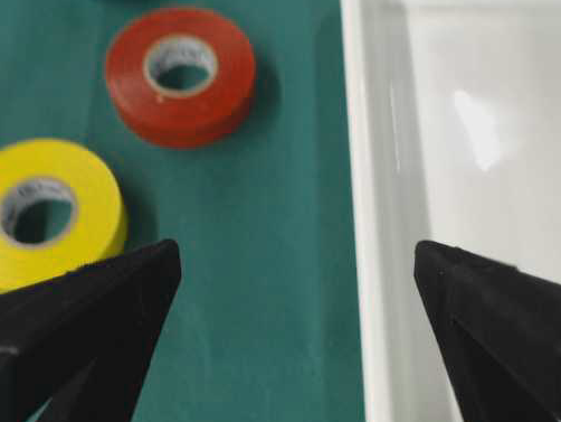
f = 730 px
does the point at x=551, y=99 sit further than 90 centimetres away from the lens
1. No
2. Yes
1. No
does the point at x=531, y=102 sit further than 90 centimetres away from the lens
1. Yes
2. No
2. No
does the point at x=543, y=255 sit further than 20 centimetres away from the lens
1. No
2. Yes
2. Yes
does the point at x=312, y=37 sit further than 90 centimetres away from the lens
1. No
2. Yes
1. No
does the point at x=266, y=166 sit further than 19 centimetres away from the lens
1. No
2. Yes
2. Yes
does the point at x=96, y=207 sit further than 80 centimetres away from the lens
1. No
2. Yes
1. No
